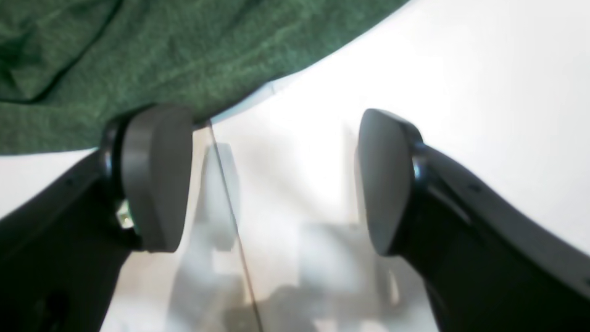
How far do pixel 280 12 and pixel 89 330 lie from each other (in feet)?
0.40

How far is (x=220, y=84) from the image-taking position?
136 millimetres

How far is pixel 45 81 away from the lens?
13.6 centimetres

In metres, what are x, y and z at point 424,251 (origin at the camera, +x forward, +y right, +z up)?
(0.082, 0.030, -0.020)

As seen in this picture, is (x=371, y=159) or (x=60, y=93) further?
(x=60, y=93)

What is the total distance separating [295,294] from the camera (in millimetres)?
148

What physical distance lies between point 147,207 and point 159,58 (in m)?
0.08

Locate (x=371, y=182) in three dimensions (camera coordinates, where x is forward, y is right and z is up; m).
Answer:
(0.103, 0.023, -0.005)

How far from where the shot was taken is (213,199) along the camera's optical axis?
0.15 metres

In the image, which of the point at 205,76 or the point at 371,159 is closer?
the point at 371,159

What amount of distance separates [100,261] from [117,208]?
13 millimetres

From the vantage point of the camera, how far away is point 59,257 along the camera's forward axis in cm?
6.2

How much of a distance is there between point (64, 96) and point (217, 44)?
0.07 metres

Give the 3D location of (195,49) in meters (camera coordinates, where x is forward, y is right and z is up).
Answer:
(0.137, -0.041, 0.048)

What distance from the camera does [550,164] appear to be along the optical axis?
0.14 m

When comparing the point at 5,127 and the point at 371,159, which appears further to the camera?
the point at 5,127

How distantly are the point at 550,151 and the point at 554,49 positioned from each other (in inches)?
1.64

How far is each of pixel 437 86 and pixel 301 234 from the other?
0.08 meters

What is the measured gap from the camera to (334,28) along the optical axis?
0.449 feet

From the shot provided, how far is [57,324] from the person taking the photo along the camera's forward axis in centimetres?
6.2

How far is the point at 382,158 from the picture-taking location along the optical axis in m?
0.10
